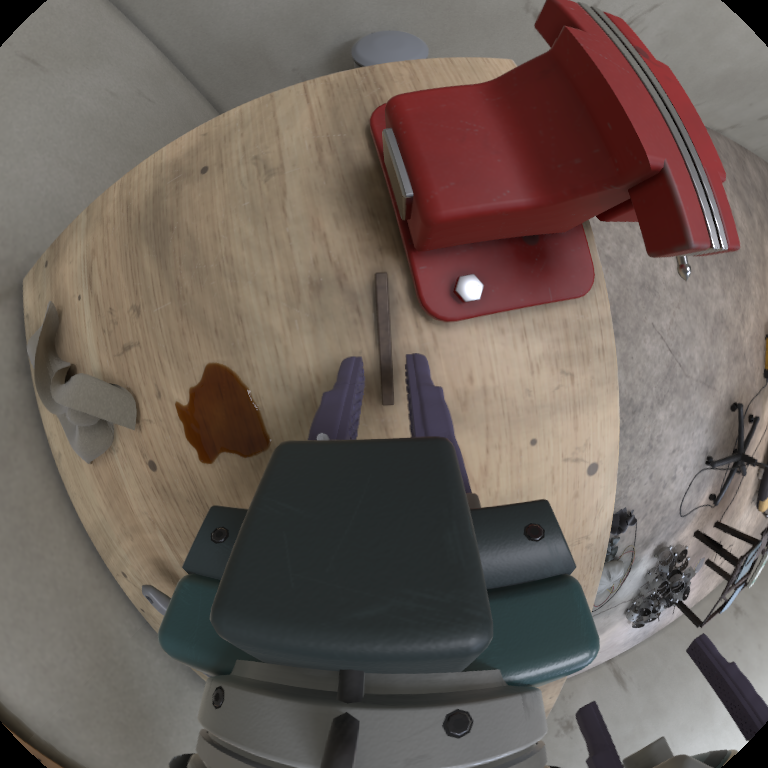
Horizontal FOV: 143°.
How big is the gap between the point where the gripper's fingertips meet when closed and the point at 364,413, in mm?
49

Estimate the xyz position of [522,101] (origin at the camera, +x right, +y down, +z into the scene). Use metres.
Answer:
(0.065, -0.133, 0.091)

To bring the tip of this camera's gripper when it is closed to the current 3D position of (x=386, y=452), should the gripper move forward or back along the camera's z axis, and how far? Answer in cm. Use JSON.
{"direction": "back", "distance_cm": 12.1}

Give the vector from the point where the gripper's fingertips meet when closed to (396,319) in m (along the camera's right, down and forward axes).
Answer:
(0.008, -0.033, 0.026)

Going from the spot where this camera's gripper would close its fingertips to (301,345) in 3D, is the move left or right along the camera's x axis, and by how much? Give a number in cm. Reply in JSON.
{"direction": "left", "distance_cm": 5.5}

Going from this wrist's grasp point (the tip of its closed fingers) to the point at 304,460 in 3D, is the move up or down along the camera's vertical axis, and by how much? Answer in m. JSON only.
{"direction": "down", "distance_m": 0.020}

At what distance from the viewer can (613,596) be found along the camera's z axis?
4.305 ft

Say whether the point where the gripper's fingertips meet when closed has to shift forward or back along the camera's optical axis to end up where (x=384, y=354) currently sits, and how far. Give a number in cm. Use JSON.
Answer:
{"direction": "forward", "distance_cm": 2.3}

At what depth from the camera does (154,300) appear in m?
0.197

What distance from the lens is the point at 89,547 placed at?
25.1cm

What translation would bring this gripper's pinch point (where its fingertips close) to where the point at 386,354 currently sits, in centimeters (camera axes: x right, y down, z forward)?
(0.1, -1.0, 2.3)

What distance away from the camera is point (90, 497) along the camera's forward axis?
24.0 cm

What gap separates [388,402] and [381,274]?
81mm

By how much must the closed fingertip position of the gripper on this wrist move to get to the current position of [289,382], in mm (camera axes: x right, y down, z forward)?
(-65, 7, 36)

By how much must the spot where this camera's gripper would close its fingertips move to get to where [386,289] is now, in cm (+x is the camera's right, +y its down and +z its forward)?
(0.1, -5.0, 1.6)

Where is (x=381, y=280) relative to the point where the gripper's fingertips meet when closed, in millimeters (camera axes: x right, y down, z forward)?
(-2, -56, 15)

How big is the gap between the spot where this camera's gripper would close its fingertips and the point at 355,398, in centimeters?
4.2

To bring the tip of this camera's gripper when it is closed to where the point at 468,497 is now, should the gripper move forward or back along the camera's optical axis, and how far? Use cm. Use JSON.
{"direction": "back", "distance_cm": 9.4}
